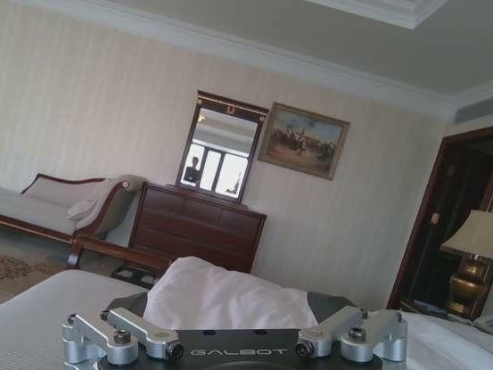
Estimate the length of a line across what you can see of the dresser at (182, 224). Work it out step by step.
True size ≈ 114.1 cm
Endpoints: (136, 213), (257, 243)
Size in pixels = √((257 − 136)² + (243 − 213)²) = 125 px
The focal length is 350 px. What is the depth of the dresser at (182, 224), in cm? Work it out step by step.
Distance from the camera = focal length × true size / size in pixels = 350 × 114.1 / 125 = 319.5 cm
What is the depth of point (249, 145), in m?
3.600
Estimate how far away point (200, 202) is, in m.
3.206
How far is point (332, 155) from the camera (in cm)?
362.0
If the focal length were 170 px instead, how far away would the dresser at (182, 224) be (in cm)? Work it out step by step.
Distance from the camera = focal length × true size / size in pixels = 170 × 114.1 / 125 = 155.2 cm
